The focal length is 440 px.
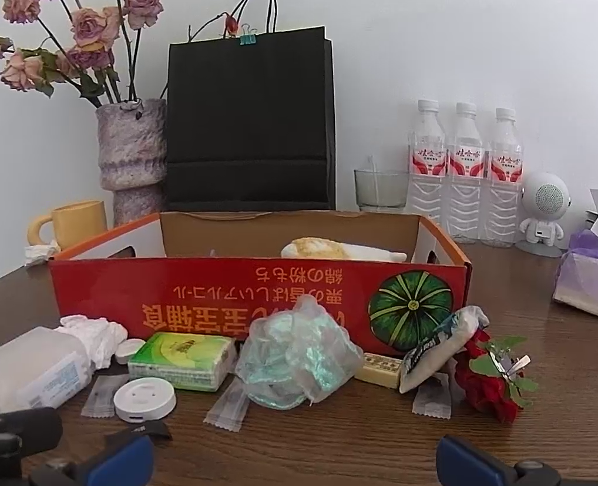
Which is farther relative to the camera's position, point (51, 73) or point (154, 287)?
point (51, 73)

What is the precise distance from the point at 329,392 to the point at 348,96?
22.58 inches

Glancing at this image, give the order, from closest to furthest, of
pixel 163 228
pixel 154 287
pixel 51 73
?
pixel 154 287 < pixel 163 228 < pixel 51 73

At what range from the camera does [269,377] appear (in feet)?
0.809

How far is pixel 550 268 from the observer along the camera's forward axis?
1.848 ft

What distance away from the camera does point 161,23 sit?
0.726 metres

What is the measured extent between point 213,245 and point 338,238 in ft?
0.509

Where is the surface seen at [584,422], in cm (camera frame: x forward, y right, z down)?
(22.6, 19.1, 10.8)

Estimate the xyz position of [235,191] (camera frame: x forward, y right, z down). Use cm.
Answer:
(66.4, -9.5, -8.0)

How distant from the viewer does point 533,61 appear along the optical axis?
62.7 centimetres

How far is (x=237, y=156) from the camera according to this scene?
653 mm

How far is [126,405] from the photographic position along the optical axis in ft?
0.799

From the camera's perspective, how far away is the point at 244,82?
631mm

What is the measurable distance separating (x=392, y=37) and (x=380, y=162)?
0.221 metres

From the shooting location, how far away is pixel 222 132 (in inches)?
25.62

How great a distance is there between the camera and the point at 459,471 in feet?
0.330

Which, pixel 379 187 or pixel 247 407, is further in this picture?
pixel 379 187

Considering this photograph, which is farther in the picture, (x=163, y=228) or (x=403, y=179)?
(x=403, y=179)

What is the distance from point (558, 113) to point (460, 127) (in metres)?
0.194

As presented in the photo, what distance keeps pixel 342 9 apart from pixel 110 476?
75.2cm

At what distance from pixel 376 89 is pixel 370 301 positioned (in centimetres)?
50.7

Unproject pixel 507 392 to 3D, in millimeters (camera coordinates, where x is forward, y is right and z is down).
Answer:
(226, 125, 83)

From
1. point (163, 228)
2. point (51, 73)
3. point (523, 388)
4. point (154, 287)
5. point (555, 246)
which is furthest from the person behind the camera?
point (555, 246)
